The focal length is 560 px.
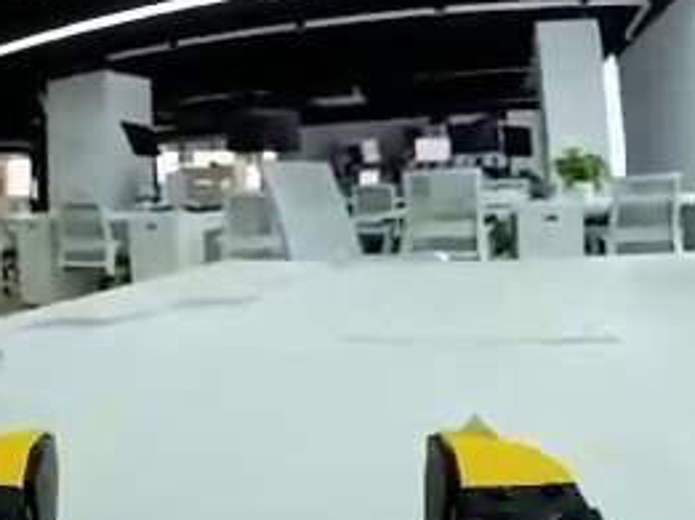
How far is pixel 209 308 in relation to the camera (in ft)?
2.489

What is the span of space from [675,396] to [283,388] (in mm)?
309

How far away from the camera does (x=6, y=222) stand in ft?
12.612

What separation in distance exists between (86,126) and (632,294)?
4995mm

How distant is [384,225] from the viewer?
17.570 ft

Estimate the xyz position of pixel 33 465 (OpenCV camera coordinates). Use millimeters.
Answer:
(-56, 41, 88)

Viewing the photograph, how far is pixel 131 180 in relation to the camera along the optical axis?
4.839 m

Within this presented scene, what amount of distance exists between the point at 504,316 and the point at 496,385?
0.245 metres

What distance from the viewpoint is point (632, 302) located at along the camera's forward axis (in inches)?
26.11

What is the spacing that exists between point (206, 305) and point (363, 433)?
1.531 ft

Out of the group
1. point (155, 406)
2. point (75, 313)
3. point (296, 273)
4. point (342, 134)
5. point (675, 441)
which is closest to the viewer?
point (675, 441)

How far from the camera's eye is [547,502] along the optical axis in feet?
0.279

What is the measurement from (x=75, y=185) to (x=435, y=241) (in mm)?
3434

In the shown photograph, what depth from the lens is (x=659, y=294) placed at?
69.4 cm

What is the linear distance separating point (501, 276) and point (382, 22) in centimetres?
469.5

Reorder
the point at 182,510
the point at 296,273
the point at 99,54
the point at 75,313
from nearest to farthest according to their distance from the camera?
the point at 182,510
the point at 75,313
the point at 296,273
the point at 99,54

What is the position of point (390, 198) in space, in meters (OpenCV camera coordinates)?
(0.417, -0.584, 5.426)

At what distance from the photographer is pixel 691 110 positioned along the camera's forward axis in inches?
165.31

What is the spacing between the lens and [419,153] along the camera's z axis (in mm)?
5324

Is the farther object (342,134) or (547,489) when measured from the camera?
(342,134)

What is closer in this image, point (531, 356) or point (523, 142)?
point (531, 356)

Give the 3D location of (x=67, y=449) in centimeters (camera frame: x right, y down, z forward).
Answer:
(-16.8, 12.5, 30.8)

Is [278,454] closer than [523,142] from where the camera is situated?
Yes
